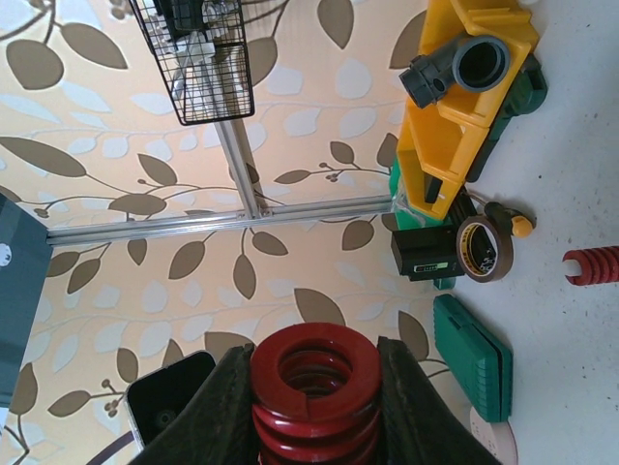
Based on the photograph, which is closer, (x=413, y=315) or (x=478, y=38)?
(x=478, y=38)

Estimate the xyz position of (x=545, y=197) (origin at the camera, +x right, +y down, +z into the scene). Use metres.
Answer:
(0.279, -0.039, 0.433)

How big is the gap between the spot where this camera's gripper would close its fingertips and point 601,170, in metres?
0.384

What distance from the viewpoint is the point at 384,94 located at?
0.659 meters

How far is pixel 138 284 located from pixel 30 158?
1.142 feet

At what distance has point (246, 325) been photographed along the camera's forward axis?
2.729 ft

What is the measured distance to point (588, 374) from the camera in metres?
0.392

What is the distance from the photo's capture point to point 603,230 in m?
0.354

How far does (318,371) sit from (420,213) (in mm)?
703

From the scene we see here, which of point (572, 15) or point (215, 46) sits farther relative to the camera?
point (215, 46)

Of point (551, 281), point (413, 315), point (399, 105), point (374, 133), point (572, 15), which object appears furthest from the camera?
point (413, 315)

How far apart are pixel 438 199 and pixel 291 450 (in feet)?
2.081

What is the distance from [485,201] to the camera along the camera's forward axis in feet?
1.911

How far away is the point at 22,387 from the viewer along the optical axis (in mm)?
802

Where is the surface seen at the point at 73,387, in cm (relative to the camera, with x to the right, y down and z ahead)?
(-50.1, 33.3, 79.5)

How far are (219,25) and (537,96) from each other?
37.8 cm

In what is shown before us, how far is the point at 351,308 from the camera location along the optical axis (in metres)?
0.831

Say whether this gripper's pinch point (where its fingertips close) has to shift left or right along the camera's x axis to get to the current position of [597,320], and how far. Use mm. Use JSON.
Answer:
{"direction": "right", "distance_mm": 291}

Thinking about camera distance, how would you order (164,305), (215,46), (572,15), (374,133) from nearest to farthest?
(572,15)
(215,46)
(374,133)
(164,305)

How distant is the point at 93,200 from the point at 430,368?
830mm

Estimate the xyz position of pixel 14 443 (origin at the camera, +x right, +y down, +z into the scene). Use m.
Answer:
(-0.590, 0.428, 0.754)

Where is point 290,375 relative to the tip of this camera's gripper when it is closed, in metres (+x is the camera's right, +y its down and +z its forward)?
(-0.005, 0.005, 0.003)

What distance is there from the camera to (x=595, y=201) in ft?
1.182

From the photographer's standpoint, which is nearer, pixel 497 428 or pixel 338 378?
pixel 338 378

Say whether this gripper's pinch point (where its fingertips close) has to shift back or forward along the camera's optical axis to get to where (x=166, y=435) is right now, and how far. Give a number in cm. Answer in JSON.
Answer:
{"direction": "back", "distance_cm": 4.2}

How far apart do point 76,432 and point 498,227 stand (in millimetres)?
873

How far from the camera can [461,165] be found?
0.569 meters
